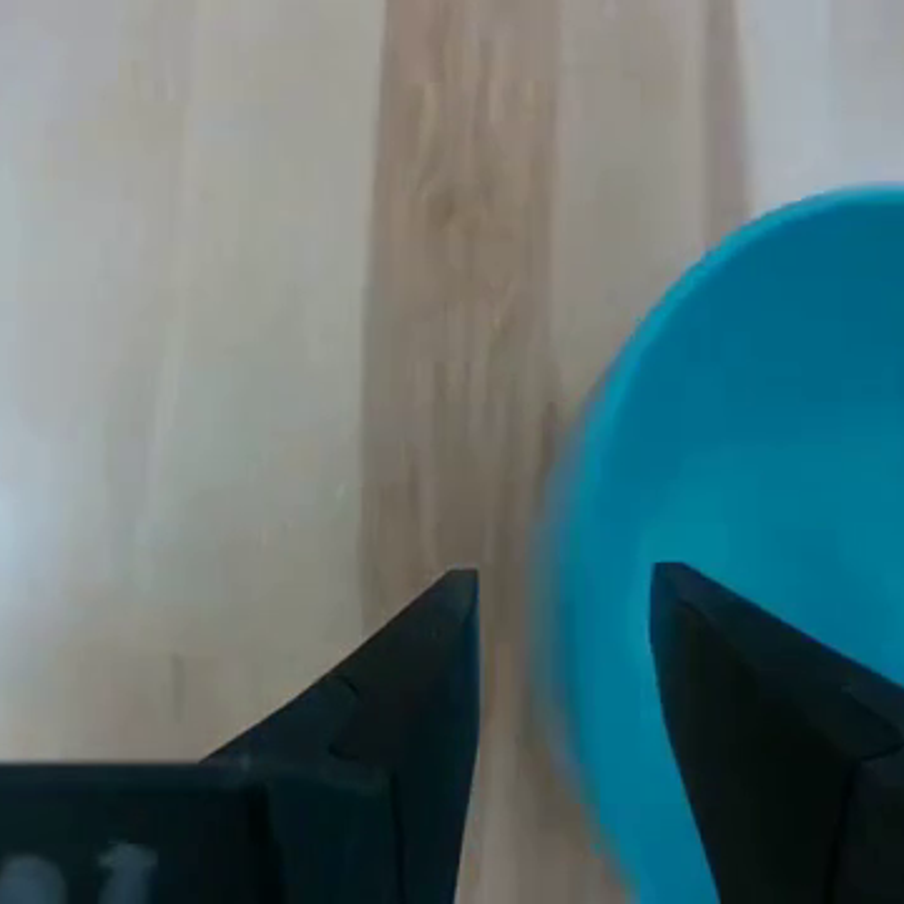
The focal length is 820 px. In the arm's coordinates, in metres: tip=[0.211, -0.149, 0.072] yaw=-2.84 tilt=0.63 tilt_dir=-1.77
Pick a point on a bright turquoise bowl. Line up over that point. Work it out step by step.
Bright turquoise bowl: at (900, 430)
Where the gripper would land: (416, 608)
Error right in the picture ~ 0.109 m
Error up in the picture ~ 0.043 m
Picture right, in the arm's axes = (cos(yaw), sin(yaw)) = (cos(-2.84), sin(-2.84)) = (-0.955, -0.297)
Picture up, in the arm's axes = (-sin(yaw), cos(yaw)) = (0.297, -0.955)
Move = error right * picture right + error up * picture up = 0.109 * (-0.955, -0.297) + 0.043 * (0.297, -0.955) = (-0.091, -0.073) m
Target = tip + move = (0.211, -0.149) + (-0.091, -0.073) = (0.120, -0.222) m
Length of the move = sqrt((-0.091)**2 + (-0.073)**2) = 0.117 m
Lined up before the move (within 0.02 m)? 0.117 >= 0.02, so no
